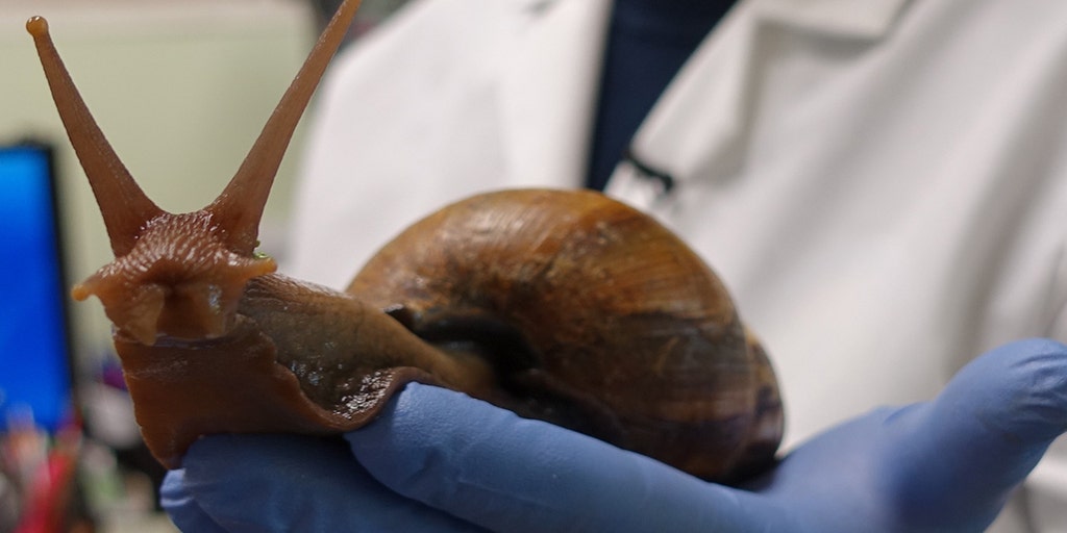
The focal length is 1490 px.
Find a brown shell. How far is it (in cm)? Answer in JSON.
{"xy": [588, 324], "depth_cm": 29.8}
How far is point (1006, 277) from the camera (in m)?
0.363
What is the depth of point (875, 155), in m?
0.395
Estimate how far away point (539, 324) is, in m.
0.302
